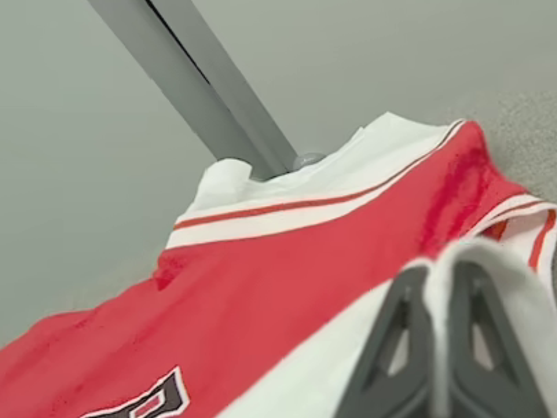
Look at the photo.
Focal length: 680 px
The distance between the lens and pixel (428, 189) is 25.2 cm.
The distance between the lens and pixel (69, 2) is 64.0 cm.
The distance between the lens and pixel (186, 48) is 64.8 cm.
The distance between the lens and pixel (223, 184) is 35.9 cm.
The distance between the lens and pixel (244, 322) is 26.5 cm.
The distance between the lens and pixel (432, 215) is 24.2 cm.
